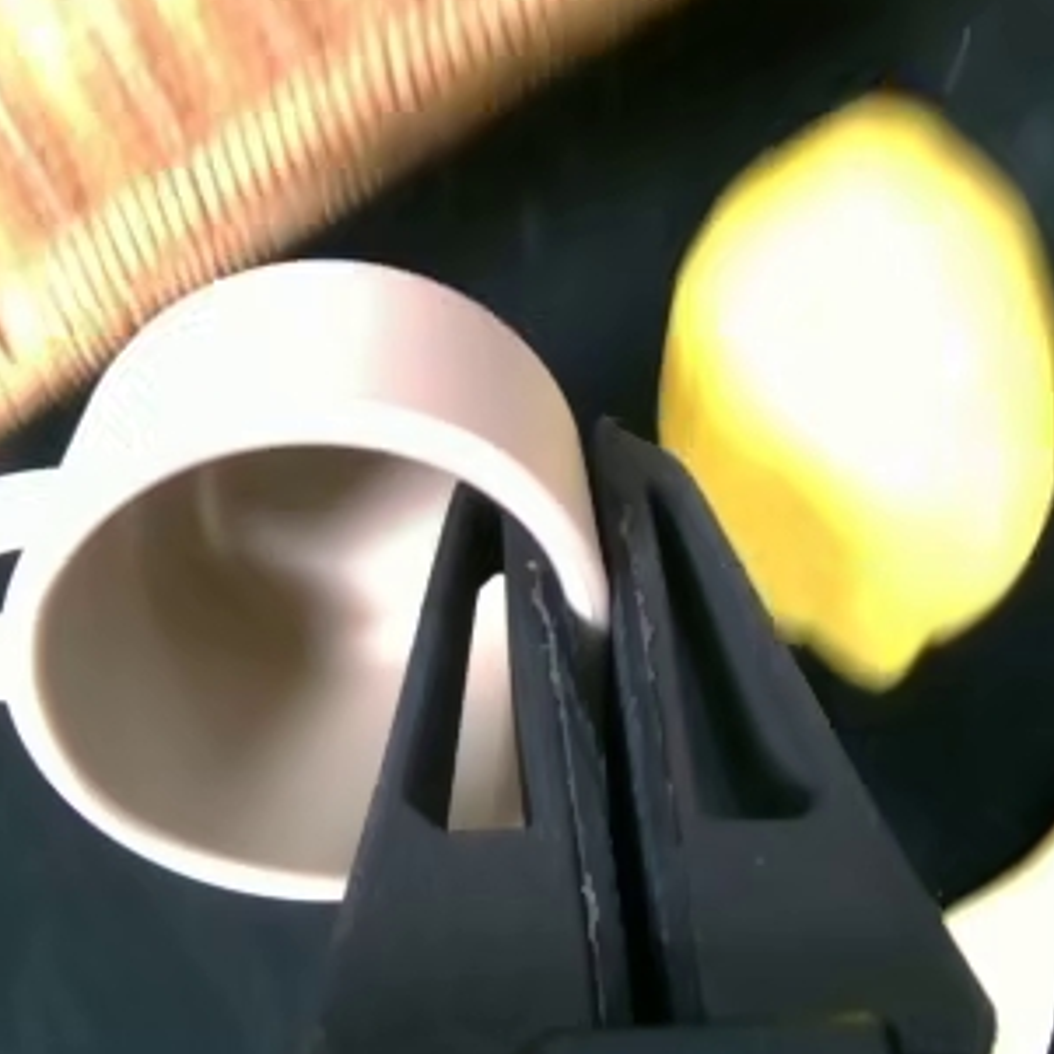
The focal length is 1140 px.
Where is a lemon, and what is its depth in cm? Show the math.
Location: (863, 390)
Edges: (749, 174), (1009, 585)
Size in the image = sqrt((1009 - 749)^2 + (585 - 174)^2) = 486 px
Real size ≈ 7.6 cm
Depth = focal length * real size / size in the image = 1140 * 7.6 / 486 = 17.8 cm
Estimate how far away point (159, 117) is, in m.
0.212
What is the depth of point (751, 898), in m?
0.077
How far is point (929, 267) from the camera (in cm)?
16.6
